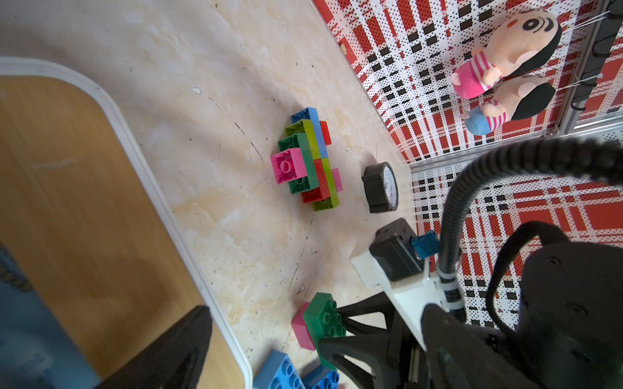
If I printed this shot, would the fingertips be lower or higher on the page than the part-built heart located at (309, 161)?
lower
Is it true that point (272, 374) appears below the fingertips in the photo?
yes
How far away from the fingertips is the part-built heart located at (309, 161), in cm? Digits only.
18.8
